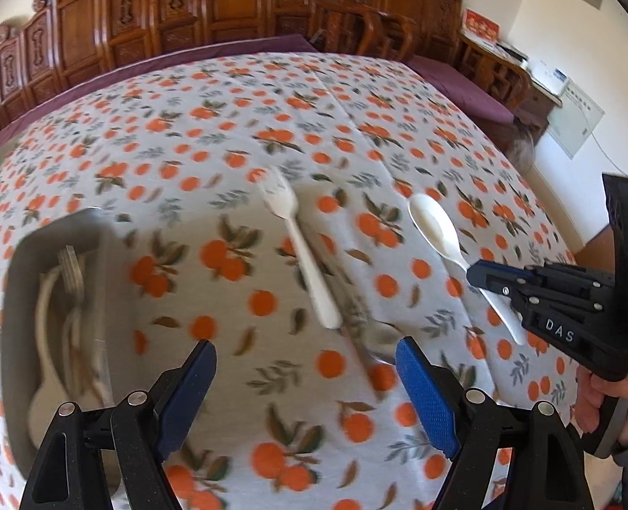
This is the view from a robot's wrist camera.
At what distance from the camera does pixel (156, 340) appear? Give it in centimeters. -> 17.0 cm
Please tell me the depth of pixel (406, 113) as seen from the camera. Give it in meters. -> 0.391 m
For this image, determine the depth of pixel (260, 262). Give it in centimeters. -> 21.5 cm
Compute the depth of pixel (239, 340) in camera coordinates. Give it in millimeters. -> 181 mm
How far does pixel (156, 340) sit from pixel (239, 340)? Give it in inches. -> 2.5 in
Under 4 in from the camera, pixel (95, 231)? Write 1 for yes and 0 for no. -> 0
